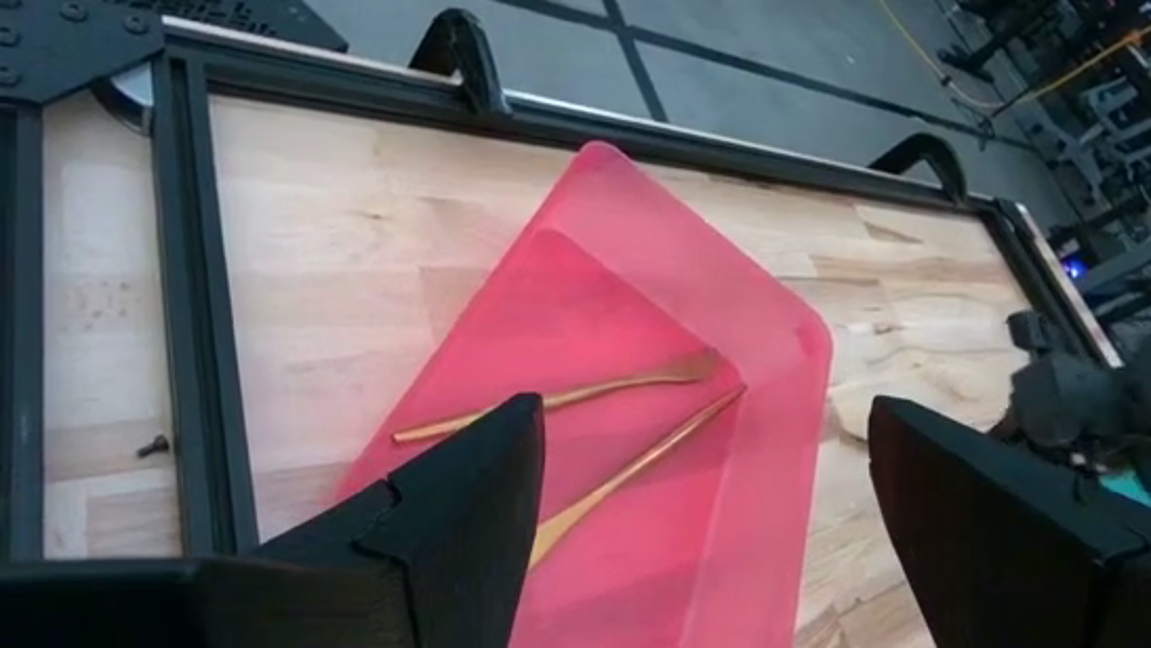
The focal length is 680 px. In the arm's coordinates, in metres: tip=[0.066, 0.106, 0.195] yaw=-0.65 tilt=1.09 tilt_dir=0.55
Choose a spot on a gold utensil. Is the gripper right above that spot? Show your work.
Gold utensil: at (556, 527)
Spot straight below the gripper: (350, 627)
Offset right in the image ≈ 0.080 m
Offset up in the image ≈ 0.052 m
Image right, in the arm's axes = (cos(yaw), sin(yaw)) = (cos(-0.65), sin(-0.65)) = (0.796, -0.605)
Image up, in the arm's axes = (-sin(yaw), cos(yaw)) = (0.605, 0.796)
Move = offset right × image right + offset up × image up = 0.080 × (0.796, -0.605) + 0.052 × (0.605, 0.796) = (0.095, -0.007) m
Goal = tip + move = (0.066, 0.106) + (0.095, -0.007) = (0.161, 0.099) m
Distance to move = √(0.095² + (-0.007)²) = 0.095 m
Lined up (within 0.02 m)? 0.095 ≥ 0.02, so no
